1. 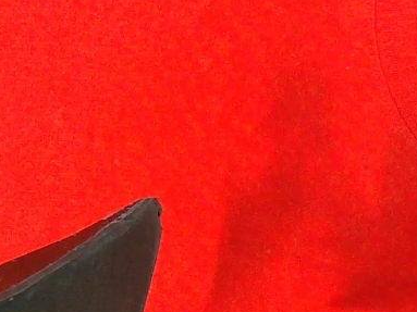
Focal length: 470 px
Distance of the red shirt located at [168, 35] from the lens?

20.3 cm

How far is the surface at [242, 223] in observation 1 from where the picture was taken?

19.8 cm

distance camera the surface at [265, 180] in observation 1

19.7 cm

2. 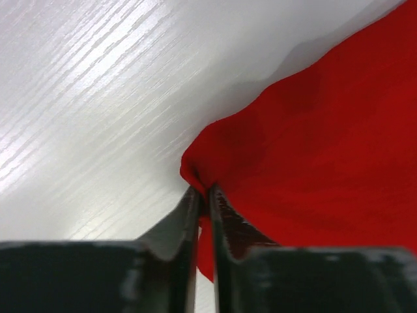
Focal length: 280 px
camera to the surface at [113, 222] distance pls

15.9 cm

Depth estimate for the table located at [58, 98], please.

12.7 cm

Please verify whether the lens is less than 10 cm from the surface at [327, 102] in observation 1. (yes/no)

no

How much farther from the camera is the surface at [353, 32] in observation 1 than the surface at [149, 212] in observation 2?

3.5 cm

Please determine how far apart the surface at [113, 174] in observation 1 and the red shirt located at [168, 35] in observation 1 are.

6.2 cm

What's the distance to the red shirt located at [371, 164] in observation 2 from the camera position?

14.2 cm

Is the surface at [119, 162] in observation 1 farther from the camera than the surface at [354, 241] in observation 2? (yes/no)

yes

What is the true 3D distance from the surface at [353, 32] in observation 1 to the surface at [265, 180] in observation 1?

7.3 cm

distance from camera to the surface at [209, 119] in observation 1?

20.0 cm

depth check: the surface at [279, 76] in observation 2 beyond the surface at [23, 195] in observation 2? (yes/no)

no

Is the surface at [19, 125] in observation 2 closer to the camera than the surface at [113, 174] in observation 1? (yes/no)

yes

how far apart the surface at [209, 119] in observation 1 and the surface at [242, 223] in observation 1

4.5 cm

